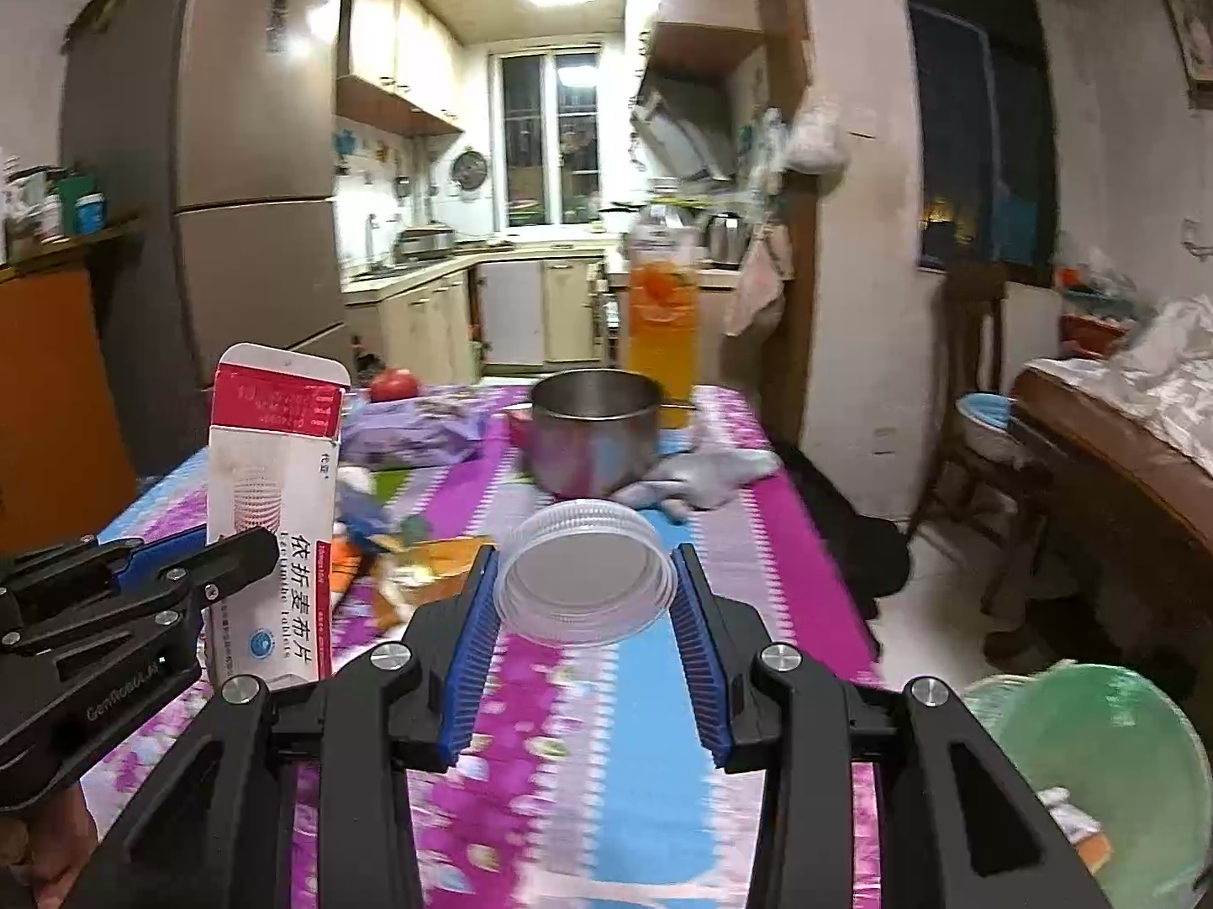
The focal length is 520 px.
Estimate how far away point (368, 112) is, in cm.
214.2
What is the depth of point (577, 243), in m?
3.179
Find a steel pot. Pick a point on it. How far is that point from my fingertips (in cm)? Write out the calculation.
Where the fingertips would meet: at (592, 570), depth ≈ 12.9 cm
Steel pot: at (589, 439), depth ≈ 46.7 cm
Ahead = object depth - fingertip depth = 46.7 - 12.9 = 33.8 cm
Right of the fingertips ≈ 0.0 cm
Down from the fingertips ≈ -2.6 cm
Distance = √(ahead² + right² + down²) = √(33.8² + 0.0² + (-2.6)²) = 33.9 cm
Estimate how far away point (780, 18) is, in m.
1.115
